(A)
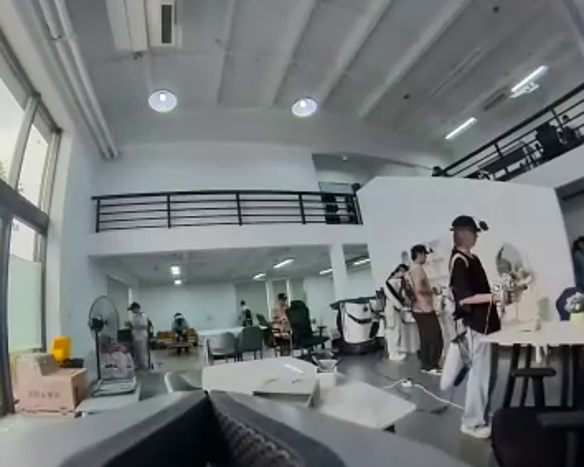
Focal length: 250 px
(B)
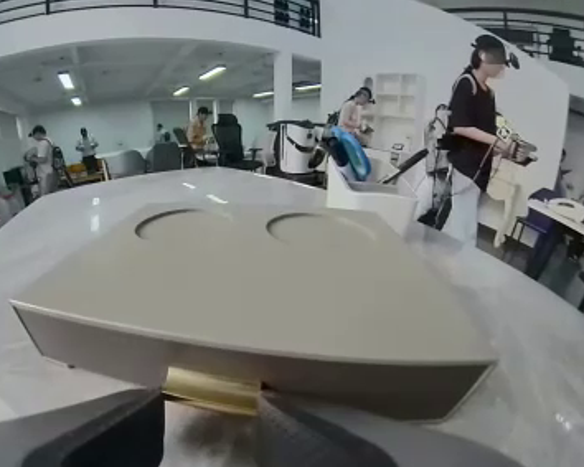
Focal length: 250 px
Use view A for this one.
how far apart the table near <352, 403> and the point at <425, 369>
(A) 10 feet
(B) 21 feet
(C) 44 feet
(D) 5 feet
A
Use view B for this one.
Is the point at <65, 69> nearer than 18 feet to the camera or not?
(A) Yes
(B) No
A
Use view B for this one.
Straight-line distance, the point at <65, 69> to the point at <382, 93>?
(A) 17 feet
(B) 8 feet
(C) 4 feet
A
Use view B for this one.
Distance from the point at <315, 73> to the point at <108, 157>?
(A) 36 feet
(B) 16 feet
B
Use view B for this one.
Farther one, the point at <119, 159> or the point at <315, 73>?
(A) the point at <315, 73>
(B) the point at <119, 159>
A
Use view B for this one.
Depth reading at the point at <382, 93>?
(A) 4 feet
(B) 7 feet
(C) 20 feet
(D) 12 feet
D
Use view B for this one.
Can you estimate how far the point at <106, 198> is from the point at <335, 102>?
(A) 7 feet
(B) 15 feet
B
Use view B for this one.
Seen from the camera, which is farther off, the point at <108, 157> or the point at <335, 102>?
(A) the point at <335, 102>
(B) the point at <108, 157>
A
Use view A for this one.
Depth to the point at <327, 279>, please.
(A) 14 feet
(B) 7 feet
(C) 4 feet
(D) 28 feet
D
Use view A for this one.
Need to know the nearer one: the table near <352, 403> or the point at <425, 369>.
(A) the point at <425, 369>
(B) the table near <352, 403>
B
